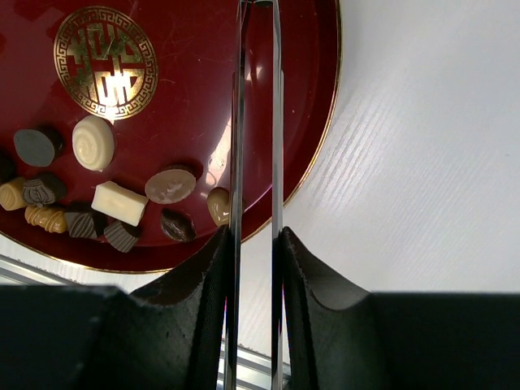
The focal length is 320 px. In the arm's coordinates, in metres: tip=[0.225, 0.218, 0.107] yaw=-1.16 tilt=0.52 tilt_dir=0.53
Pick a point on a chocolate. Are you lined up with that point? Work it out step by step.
Chocolate: at (177, 227)
Spot straight below the gripper: (265, 176)
Error right in the picture: about -0.067 m
Error up in the picture: about -0.041 m
Picture right, in the arm's axes = (cos(yaw), sin(yaw)) = (cos(-1.16), sin(-1.16)) = (0.399, -0.917)
Picture up, in the arm's axes = (-sin(yaw), cos(yaw)) = (0.917, 0.399)
Move = error right * picture right + error up * picture up = -0.067 * (0.399, -0.917) + (-0.041) * (0.917, 0.399) = (-0.064, 0.045) m
Target = tip + move = (0.225, 0.218) + (-0.064, 0.045) = (0.161, 0.263) m
Distance to move = sqrt((-0.064)^2 + 0.045^2) = 0.078 m
Lined up (within 0.02 m)? 0.078 >= 0.02, so no
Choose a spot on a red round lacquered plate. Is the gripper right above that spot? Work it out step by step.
Red round lacquered plate: at (171, 117)
Spot straight below the gripper: (265, 176)
Error right in the picture: about -0.067 m
Error up in the picture: about 0.041 m
Picture right, in the arm's axes = (cos(yaw), sin(yaw)) = (cos(-1.16), sin(-1.16)) = (0.399, -0.917)
Picture up, in the arm's axes = (-sin(yaw), cos(yaw)) = (0.917, 0.399)
Move = error right * picture right + error up * picture up = -0.067 * (0.399, -0.917) + 0.041 * (0.917, 0.399) = (0.011, 0.078) m
Target = tip + move = (0.225, 0.218) + (0.011, 0.078) = (0.236, 0.296) m
Distance to move = sqrt(0.011^2 + 0.078^2) = 0.079 m
Lined up (within 0.02 m)? 0.079 >= 0.02, so no
